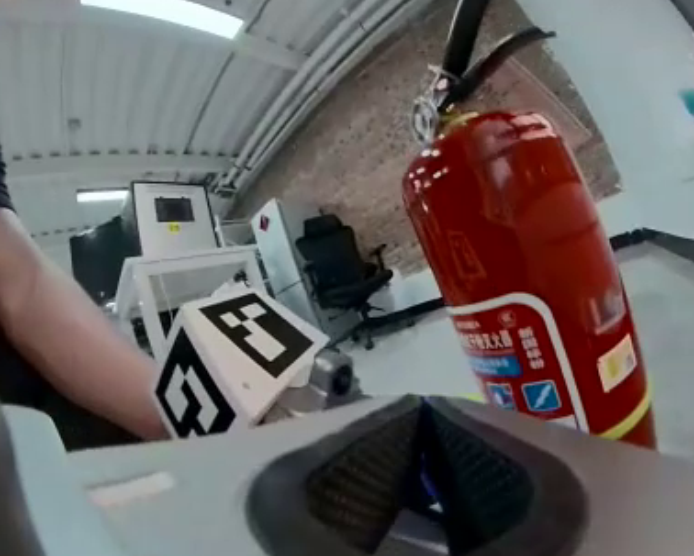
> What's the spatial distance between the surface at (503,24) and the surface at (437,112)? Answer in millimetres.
2379 mm or so.
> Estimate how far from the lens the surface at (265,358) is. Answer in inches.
I'd estimate 5.4 in.
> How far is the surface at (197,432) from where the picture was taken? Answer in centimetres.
That's 12.2 cm.
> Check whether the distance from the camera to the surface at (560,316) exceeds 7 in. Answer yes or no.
no
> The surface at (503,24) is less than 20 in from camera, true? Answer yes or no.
no
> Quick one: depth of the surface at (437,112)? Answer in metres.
I'd say 0.173 m.
